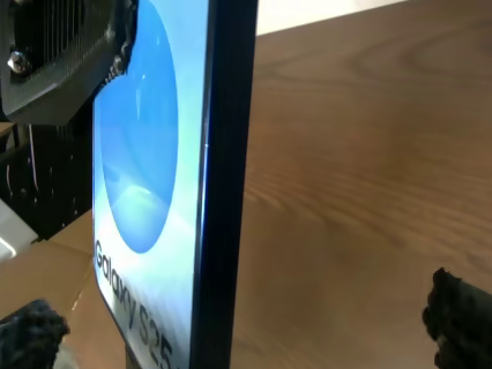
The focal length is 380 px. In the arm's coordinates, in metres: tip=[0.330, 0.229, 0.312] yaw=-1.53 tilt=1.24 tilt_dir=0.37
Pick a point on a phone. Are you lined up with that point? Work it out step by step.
Phone: at (151, 174)
Spot straight below the gripper: (226, 321)
Gap right in the image ≈ 0.016 m, after correcting for the viewing angle (in raw pixels, the point is left of the landing spot)
Gap up in the image ≈ 0.016 m
Image right, in the arm's axes = (cos(yaw), sin(yaw)) = (cos(-1.53), sin(-1.53)) = (0.041, -0.999)
Image up, in the arm's axes = (-sin(yaw), cos(yaw)) = (0.999, 0.041)
Move = gap right · image right + gap up · image up = 0.016 · (0.041, -0.999) + 0.016 · (0.999, 0.041) = (0.017, -0.015) m
Goal = tip + move = (0.330, 0.229) + (0.017, -0.015) = (0.347, 0.214) m
Length of the move = √(0.017² + (-0.015)²) = 0.023 m
Lined up (within 0.02 m)? 0.023 ≥ 0.02, so no
